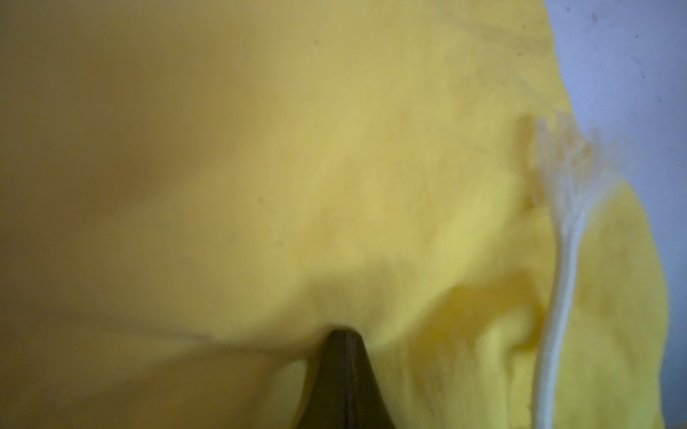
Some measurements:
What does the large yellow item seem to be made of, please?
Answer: Woven fabric
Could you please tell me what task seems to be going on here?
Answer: A gripper appears to be handling a piece of yellow cloth that has a white cord by it.
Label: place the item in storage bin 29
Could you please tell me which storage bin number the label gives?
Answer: Bin 29
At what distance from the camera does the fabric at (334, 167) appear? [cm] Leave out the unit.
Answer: 9.0
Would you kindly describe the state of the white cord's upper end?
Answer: Frayed
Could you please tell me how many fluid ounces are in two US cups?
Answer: 16 fluid ounces
